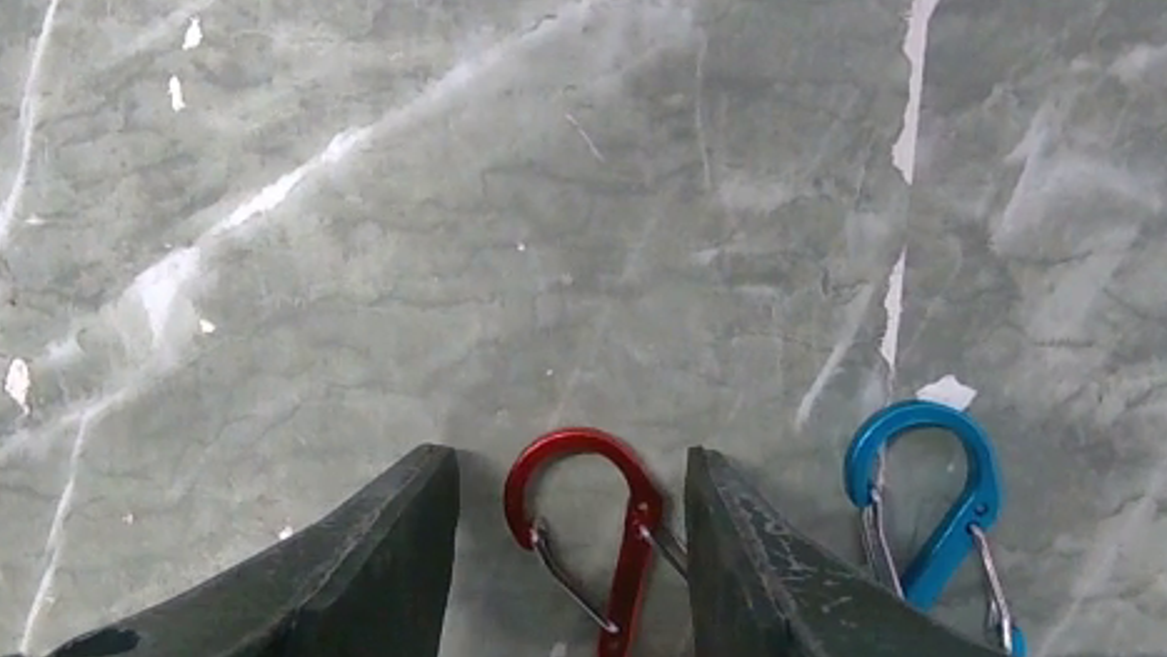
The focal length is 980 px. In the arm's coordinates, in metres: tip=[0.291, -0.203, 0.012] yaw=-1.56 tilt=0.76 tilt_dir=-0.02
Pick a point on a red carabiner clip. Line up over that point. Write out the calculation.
Red carabiner clip: at (581, 440)
Where the gripper would land: (617, 471)
Gap right in the picture ≈ -0.006 m
Gap up in the picture ≈ 0.005 m
Picture right, in the arm's axes = (cos(yaw), sin(yaw)) = (cos(-1.56), sin(-1.56)) = (0.011, -1.000)
Picture up, in the arm's axes = (-sin(yaw), cos(yaw)) = (1.000, 0.011)
Move = gap right * picture right + gap up * picture up = -0.006 * (0.011, -1.000) + 0.005 * (1.000, 0.011) = (0.005, 0.006) m
New position = tip + move = (0.291, -0.203) + (0.005, 0.006) = (0.296, -0.197) m
Length of the move = sqrt(0.005^2 + 0.006^2) = 0.008 m
Lined up before moving (within 0.02 m)? 0.008 < 0.02, so yes
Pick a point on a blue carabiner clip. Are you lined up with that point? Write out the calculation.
Blue carabiner clip: at (975, 508)
Where the gripper would land: (617, 471)
Gap right in the picture ≈ 0.054 m
Gap up in the picture ≈ -0.006 m
Picture right, in the arm's axes = (cos(yaw), sin(yaw)) = (cos(-1.56), sin(-1.56)) = (0.011, -1.000)
Picture up, in the arm's axes = (-sin(yaw), cos(yaw)) = (1.000, 0.011)
Move = gap right * picture right + gap up * picture up = 0.054 * (0.011, -1.000) + (-0.006) * (1.000, 0.011) = (-0.005, -0.054) m
New position = tip + move = (0.291, -0.203) + (-0.005, -0.054) = (0.286, -0.257) m
Length of the move = sqrt((-0.005)^2 + (-0.054)^2) = 0.054 m
Lined up (within 0.02 m)? 0.054 >= 0.02, so no
